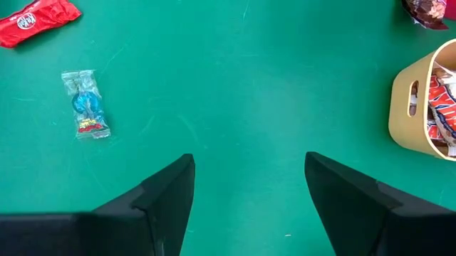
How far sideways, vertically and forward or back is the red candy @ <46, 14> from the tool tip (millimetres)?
left 199 mm, then up 83 mm, then forward 169 mm

